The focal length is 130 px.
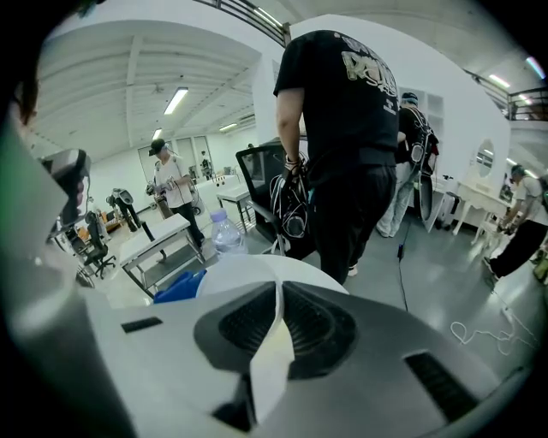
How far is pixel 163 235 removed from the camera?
836 millimetres

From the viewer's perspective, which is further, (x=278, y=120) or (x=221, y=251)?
(x=278, y=120)

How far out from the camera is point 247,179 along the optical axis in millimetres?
808

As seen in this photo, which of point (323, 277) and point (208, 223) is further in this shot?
point (208, 223)

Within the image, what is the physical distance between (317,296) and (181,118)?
524.4cm

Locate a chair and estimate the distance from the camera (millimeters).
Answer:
[262,185], 873 millimeters

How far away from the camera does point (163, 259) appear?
39.88 inches

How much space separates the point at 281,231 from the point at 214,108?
447.3cm

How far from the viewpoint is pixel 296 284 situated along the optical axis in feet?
0.307

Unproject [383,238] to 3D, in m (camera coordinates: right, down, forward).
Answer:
(1.206, 0.248, 1.252)

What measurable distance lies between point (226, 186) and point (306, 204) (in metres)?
3.674

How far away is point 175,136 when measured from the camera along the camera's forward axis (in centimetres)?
400.1

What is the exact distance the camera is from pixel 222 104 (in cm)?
283.8

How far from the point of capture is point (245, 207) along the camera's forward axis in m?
1.584

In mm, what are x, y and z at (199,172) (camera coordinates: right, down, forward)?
(-3520, -1958, 4929)

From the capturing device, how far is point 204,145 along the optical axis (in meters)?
4.730

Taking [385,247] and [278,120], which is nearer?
[278,120]

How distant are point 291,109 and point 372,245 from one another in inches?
56.77
